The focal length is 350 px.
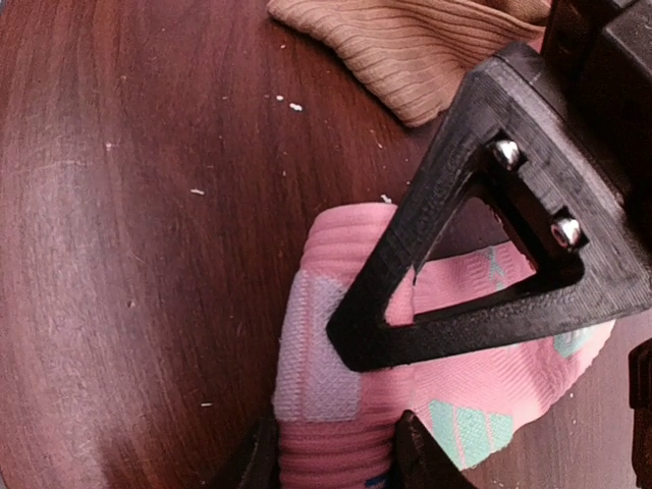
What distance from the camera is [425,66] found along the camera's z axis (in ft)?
0.477

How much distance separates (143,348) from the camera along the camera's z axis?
3.34 inches

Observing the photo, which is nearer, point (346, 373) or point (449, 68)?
point (346, 373)

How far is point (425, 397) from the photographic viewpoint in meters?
0.107

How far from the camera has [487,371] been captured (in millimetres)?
121

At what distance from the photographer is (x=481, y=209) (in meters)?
0.159

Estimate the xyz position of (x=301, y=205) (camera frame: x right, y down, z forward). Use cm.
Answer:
(-1.0, -1.3, 11.7)

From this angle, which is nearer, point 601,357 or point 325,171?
point 325,171

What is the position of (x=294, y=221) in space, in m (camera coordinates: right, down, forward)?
(-0.012, -0.007, 0.115)

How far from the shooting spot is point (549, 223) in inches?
2.55

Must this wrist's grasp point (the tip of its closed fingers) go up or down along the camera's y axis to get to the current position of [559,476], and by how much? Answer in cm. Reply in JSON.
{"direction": "down", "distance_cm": 9.8}

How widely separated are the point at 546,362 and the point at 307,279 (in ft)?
0.417

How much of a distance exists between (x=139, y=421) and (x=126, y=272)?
43 millimetres

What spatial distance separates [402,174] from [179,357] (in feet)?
0.358

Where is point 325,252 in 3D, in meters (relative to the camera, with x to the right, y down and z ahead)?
(-0.002, 0.003, 0.096)

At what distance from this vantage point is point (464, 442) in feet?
0.358

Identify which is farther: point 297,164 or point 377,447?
point 297,164

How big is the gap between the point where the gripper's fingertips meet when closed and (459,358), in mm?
54

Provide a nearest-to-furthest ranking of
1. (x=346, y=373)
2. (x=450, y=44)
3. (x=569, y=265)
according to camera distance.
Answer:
(x=569, y=265)
(x=346, y=373)
(x=450, y=44)

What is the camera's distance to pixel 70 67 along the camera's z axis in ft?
0.290

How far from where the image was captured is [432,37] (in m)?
0.139

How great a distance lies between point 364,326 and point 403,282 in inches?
0.57

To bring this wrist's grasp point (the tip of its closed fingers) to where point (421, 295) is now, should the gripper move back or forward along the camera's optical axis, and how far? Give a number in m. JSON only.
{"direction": "forward", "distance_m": 0.031}

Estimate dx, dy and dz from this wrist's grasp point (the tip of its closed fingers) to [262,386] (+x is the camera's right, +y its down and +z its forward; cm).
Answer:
(-2.3, -1.1, 0.5)

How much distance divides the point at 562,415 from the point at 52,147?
0.932 ft

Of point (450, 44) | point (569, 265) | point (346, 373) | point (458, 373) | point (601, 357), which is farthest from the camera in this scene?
point (601, 357)

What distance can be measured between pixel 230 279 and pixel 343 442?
5.7 cm
